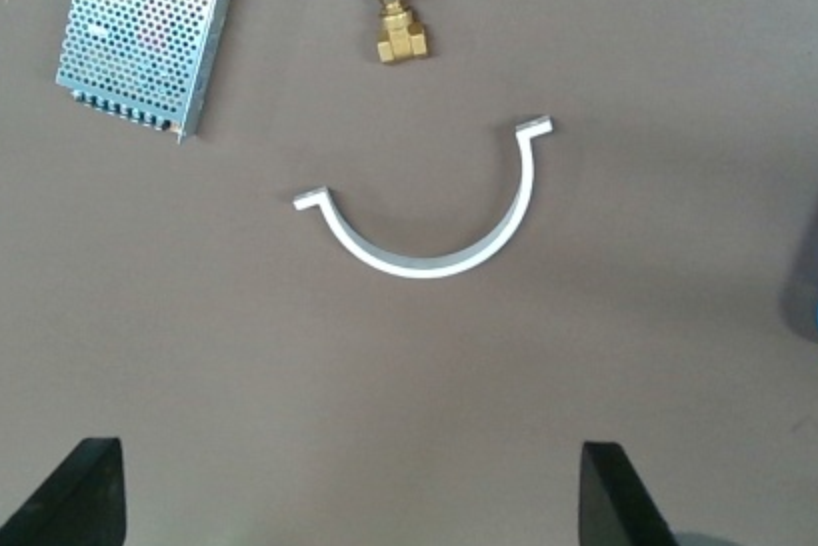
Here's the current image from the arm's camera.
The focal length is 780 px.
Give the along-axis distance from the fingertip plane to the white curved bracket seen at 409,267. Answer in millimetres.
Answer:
430 millimetres
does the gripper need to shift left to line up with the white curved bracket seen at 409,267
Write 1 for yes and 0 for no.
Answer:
0
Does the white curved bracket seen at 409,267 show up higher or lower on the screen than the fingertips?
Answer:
higher
